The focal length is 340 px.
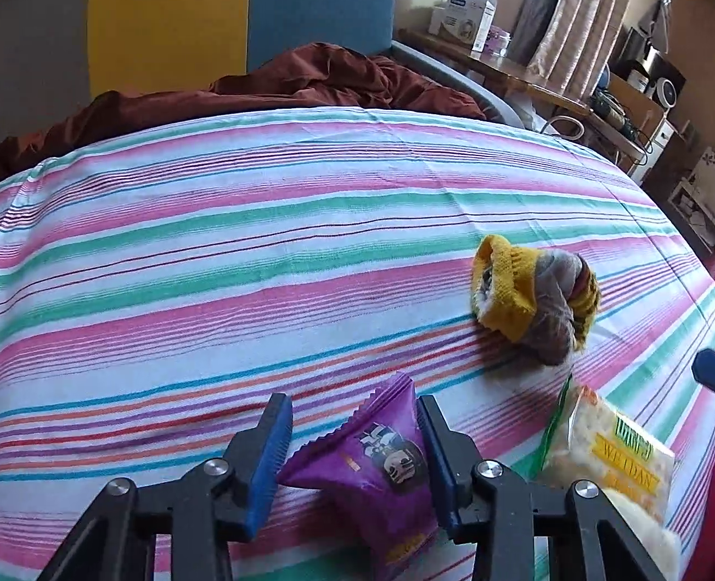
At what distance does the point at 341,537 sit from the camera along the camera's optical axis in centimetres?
9.4

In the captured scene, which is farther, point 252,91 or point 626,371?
point 252,91

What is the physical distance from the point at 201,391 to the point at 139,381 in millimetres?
29

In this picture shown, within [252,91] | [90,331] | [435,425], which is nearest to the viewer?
[435,425]

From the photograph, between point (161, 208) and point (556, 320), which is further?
point (161, 208)

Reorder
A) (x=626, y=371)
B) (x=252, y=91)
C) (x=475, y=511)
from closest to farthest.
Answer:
(x=475, y=511) → (x=626, y=371) → (x=252, y=91)

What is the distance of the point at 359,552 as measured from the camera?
3.59 inches

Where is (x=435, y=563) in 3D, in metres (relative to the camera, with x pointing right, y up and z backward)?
(0.030, -0.099, -0.091)

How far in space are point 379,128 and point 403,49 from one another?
0.64 m

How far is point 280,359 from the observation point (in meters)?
0.14

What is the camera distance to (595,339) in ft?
0.59

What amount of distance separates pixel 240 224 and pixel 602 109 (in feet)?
5.73

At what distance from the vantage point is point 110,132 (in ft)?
0.76

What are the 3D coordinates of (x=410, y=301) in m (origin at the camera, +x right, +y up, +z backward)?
(0.027, -0.006, -0.169)

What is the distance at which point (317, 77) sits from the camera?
39.9 centimetres

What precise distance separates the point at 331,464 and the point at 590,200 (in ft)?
1.33

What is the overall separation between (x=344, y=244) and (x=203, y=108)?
230 millimetres

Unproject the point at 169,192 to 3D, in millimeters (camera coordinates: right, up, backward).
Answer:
(-122, 66, -189)

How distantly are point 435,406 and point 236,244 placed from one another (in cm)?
12.9

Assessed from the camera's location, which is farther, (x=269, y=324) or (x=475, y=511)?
(x=269, y=324)

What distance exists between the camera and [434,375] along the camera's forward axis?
14.4 centimetres

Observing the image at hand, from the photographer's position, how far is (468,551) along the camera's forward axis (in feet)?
0.31

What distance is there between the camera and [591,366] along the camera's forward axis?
16.6 centimetres
